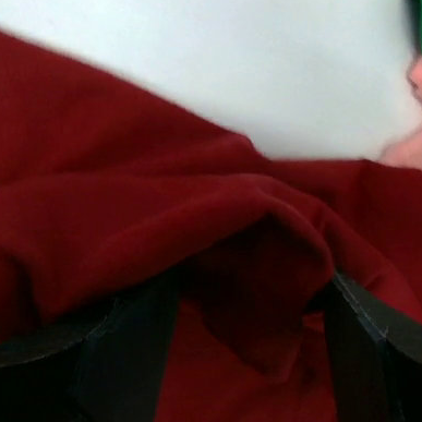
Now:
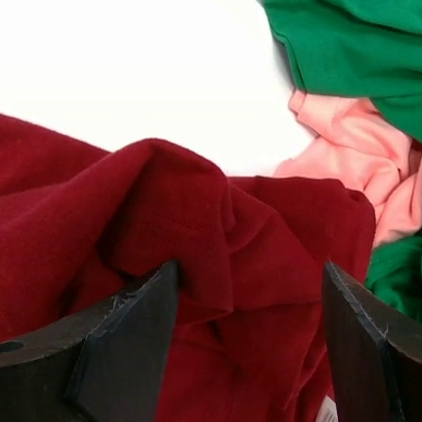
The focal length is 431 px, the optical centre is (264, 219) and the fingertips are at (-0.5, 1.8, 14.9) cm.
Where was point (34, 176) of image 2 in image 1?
[119, 142]
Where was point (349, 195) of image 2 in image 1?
out of view
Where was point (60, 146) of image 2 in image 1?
[151, 110]
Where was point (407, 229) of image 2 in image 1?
out of view
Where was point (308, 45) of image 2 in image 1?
out of view
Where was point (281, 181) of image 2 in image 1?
[394, 170]
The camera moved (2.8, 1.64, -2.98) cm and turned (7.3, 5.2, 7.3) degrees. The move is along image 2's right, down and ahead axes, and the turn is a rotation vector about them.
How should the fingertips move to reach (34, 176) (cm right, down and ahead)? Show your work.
In image 1: (119, 142)
Lens distortion: small
Without the rotation = (119, 142) rotated by (-7.3, -5.2, -7.3) degrees = (71, 218)
Disparity in y = 218 − 176 = 42 px
Pixels from centre = 218 − 219 = -1 px
Depth = (focal length × move down − pixels from centre × move ahead) ÷ disparity = (431 × 1.64 − (-1) × (-2.98)) ÷ 42 = (706.84 − 2.98) ÷ 42 = 703.86 ÷ 42 = 16.8 cm
Right of the camera = (x − centre x) × depth ÷ focal length = (34 − 264) × 16.8 ÷ 431 = -9.0 cm
Down from the camera = (y − centre y) × depth ÷ focal length = (176 − 219) × 16.8 ÷ 431 = -1.7 cm
From the fingertips = (right, down, depth) − fingertips = (-9.0, -1.7, 16.8) − (-0.5, 1.8, 14.9) = (-8.5, -3.5, 1.9) cm
Between the fingers? no
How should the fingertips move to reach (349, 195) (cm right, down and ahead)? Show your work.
In image 1: out of view, so can't triangulate
Depth ≈ 20.7 cm
Right of the camera = (x − centre x) × depth ÷ focal length = (349 − 264) × 20.7 ÷ 431 = 4.1 cm
Down from the camera = (y − centre y) × depth ÷ focal length = (195 − 219) × 20.7 ÷ 431 = -1.2 cm
From the fingertips = (right, down, depth) − fingertips = (4.1, -1.2, 20.7) − (-0.5, 1.8, 14.9) = (4.6, -3.0, 5.8) cm
Between the fingers? no
